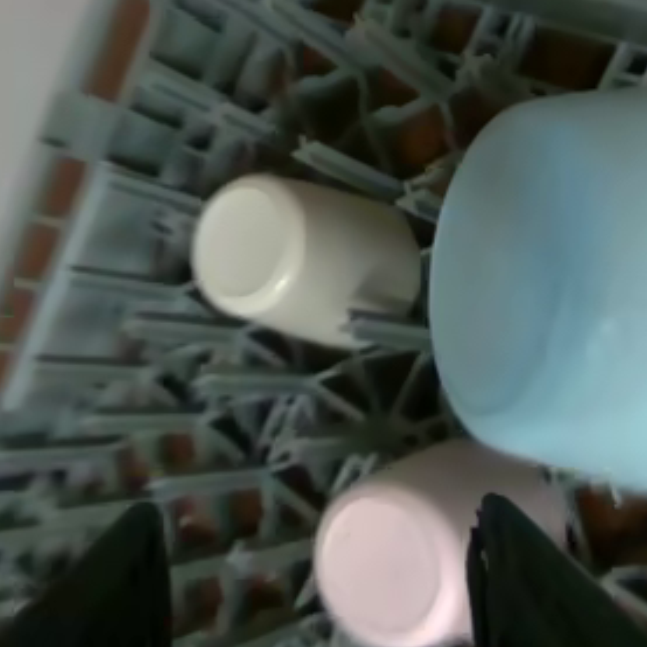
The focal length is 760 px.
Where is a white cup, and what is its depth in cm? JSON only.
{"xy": [276, 251], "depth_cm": 29.2}
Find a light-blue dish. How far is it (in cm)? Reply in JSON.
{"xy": [620, 290], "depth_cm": 17.4}
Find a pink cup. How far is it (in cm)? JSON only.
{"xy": [409, 557], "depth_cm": 24.2}
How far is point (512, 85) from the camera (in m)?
0.35
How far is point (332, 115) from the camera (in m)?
0.40
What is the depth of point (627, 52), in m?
0.32
